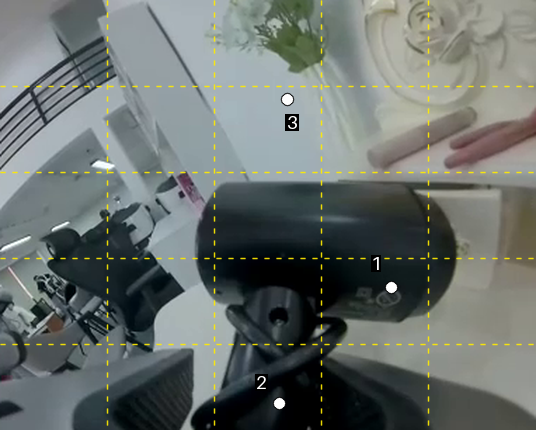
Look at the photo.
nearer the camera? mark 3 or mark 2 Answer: mark 2
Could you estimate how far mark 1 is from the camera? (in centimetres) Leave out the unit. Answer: 7.1
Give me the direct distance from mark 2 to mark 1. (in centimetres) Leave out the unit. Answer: 5.7
